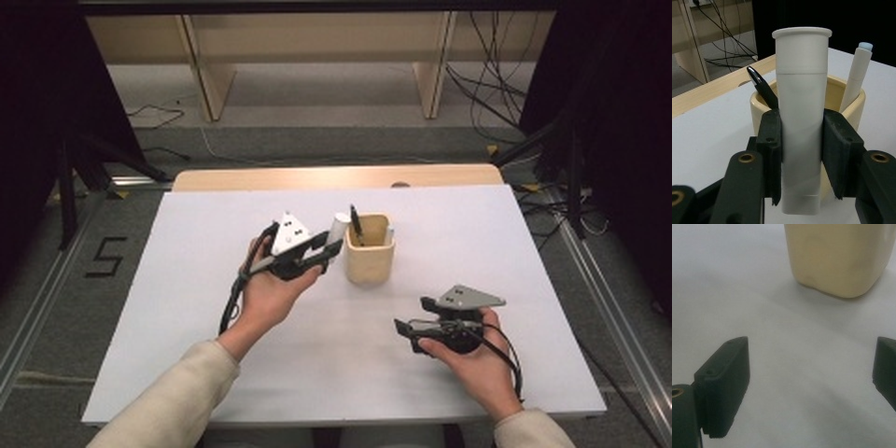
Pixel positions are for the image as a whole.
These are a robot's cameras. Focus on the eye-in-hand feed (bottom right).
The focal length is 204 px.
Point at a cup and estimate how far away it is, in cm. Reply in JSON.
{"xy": [841, 256], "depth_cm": 15.7}
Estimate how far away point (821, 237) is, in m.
0.155
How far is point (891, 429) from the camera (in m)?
0.119
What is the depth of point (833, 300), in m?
0.198
